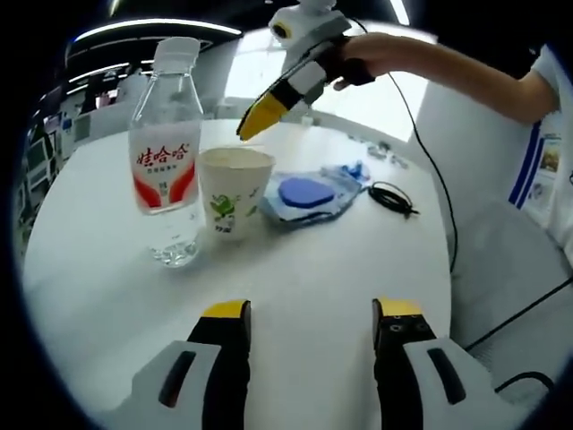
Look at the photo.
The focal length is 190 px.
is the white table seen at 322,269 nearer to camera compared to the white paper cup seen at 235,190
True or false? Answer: false
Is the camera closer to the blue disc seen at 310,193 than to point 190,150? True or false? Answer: false
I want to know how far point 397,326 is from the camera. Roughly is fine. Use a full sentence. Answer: The range from the camera to point 397,326 is 8 cm.
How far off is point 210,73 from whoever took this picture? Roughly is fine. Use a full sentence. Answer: Looking through the camera, point 210,73 is about 319 cm away.
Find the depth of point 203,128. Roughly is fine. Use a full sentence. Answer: From where the picture was taken, point 203,128 is about 63 cm away.
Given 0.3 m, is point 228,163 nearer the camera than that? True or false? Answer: true
